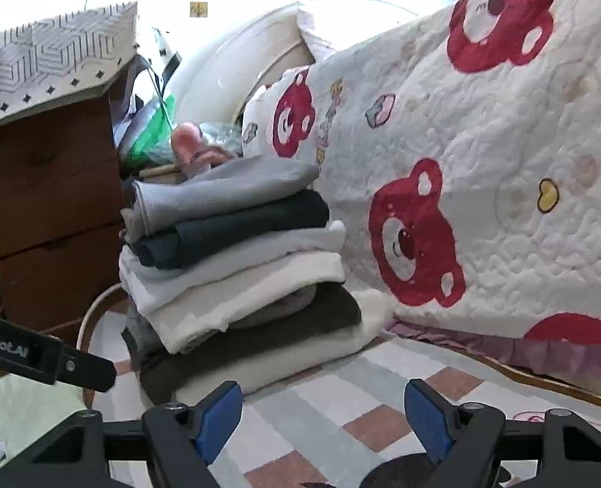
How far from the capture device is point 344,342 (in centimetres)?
61.4

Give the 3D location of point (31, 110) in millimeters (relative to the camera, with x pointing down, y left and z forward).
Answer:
(-283, 530, 626)

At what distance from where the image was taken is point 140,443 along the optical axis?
79 millimetres

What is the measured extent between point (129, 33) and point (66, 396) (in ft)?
2.23

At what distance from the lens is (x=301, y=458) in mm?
402

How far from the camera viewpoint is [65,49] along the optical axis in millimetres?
627

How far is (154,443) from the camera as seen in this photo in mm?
71

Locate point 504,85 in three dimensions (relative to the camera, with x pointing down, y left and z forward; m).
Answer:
(-0.221, -0.266, 0.454)

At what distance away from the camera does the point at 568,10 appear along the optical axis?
1.154 feet

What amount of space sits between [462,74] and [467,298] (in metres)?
0.34

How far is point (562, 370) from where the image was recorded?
0.42m

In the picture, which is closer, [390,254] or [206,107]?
[390,254]

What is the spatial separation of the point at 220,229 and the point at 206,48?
114.9 cm

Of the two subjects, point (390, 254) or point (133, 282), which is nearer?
point (133, 282)

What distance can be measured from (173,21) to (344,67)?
90.4 cm

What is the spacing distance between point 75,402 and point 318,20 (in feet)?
4.68

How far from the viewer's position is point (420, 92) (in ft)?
1.96

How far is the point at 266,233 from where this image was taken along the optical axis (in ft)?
1.80

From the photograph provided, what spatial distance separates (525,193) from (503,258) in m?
0.10

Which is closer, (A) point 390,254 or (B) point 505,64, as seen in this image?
(B) point 505,64

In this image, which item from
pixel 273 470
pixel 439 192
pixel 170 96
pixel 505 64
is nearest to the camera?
pixel 273 470

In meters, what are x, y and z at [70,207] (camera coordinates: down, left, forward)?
(-0.093, 0.494, 0.753)

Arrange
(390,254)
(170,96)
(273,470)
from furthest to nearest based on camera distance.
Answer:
1. (170,96)
2. (390,254)
3. (273,470)
